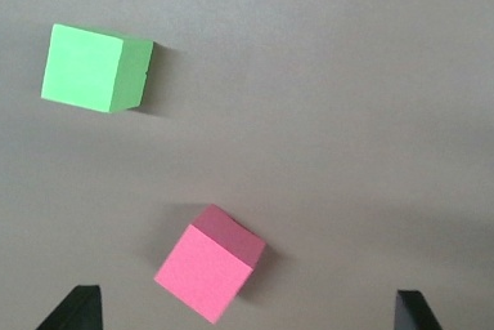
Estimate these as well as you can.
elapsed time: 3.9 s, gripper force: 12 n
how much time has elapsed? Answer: 3.9 seconds have elapsed.
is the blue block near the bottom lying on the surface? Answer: it's on the surface, but it's pink, not blue
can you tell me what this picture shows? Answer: two colored blocks, one green and one pink, sit on a plain gray surface with dark gripper tips poking in at the bottom edge.
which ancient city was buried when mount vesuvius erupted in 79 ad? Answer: pompeii was buried by the eruption, along with nearby herculaneum.
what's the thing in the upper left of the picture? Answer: a green cube
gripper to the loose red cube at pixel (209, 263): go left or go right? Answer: Left
